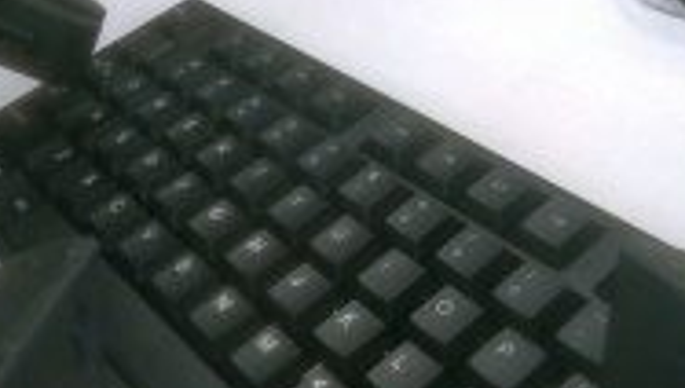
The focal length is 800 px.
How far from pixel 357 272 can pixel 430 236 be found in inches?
0.86

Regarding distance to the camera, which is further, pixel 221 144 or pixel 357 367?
pixel 221 144

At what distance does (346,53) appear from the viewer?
1.060ft

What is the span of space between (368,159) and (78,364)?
161 millimetres

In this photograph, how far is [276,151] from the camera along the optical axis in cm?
24.8

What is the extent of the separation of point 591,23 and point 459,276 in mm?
157

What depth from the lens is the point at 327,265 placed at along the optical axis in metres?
0.214

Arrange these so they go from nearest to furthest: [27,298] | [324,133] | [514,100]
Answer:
1. [27,298]
2. [324,133]
3. [514,100]

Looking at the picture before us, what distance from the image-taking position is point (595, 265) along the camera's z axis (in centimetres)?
20.3

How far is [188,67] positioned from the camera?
29.0 centimetres

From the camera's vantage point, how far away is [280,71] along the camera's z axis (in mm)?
282

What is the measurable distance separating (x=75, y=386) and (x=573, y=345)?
128 millimetres

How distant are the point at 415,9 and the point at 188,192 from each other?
0.148 meters

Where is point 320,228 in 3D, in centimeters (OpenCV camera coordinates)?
(-0.7, 1.0, 22.6)

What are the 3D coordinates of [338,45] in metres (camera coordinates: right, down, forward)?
(-0.002, -0.060, 0.328)

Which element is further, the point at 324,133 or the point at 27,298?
the point at 324,133

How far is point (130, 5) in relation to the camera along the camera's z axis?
377 mm

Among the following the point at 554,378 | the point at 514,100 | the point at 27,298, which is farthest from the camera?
the point at 514,100

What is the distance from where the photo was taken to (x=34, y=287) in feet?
0.273

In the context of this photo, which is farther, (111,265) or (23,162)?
(23,162)

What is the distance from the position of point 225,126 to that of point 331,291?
0.278ft

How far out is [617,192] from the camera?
250 millimetres

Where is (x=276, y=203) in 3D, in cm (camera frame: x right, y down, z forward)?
(-2.0, 0.3, 23.7)
